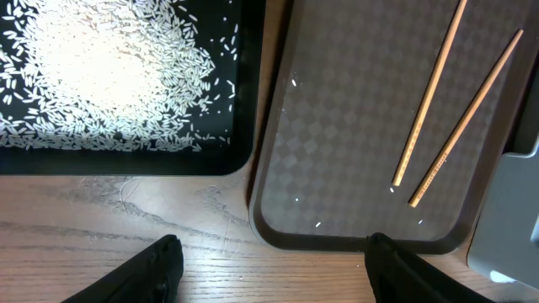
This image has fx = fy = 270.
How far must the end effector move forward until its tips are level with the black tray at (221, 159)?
Roughly 13 centimeters.
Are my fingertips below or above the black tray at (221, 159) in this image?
Below.
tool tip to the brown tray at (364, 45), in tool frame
9 centimeters to the right, 5 centimeters up, 20 centimeters forward.
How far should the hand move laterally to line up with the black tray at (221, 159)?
4 centimeters to the left.
